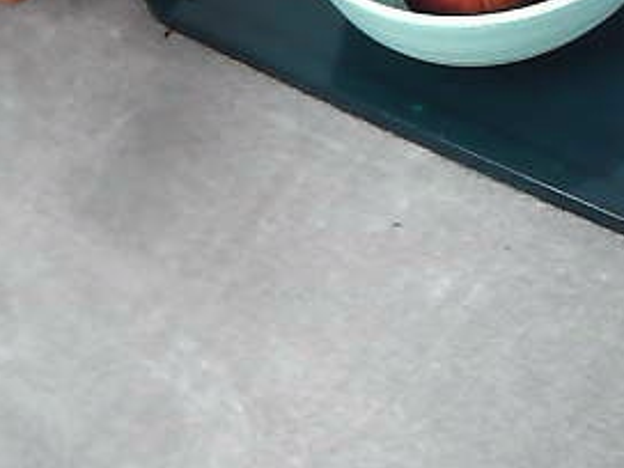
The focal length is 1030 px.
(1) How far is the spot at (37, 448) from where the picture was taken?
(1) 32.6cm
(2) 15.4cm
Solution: 1
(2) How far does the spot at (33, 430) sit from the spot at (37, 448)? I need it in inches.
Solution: 0.3in.
